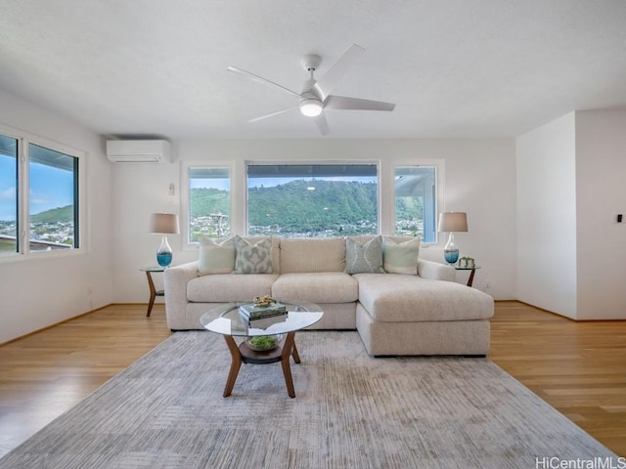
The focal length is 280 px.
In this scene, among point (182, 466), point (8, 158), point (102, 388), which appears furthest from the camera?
point (8, 158)

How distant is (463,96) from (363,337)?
256 cm

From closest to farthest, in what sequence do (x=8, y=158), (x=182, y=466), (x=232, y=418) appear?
(x=182, y=466) → (x=232, y=418) → (x=8, y=158)

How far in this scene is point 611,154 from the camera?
323cm

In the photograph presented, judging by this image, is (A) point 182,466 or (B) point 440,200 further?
(B) point 440,200

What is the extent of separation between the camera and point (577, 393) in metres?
1.81

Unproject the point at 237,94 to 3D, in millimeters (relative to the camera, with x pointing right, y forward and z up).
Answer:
(-739, 2746, 1369)

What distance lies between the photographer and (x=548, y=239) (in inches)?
142

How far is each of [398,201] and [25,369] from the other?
435 cm

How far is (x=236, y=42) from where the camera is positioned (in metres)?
1.99

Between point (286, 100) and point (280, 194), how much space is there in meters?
1.63

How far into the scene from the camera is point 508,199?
412cm

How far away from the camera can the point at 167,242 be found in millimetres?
4035

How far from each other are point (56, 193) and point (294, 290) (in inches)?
121

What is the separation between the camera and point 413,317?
2.28 metres

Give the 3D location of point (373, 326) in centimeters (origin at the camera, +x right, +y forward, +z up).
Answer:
(49, 231, -76)

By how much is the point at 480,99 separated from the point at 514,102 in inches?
15.9

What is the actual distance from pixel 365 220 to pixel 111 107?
11.2 ft

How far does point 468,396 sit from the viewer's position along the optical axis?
1768 millimetres

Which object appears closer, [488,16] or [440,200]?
[488,16]

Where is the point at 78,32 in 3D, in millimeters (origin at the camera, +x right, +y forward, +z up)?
(-1569, 1886, 1353)

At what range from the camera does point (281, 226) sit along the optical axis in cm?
432

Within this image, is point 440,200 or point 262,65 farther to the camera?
point 440,200
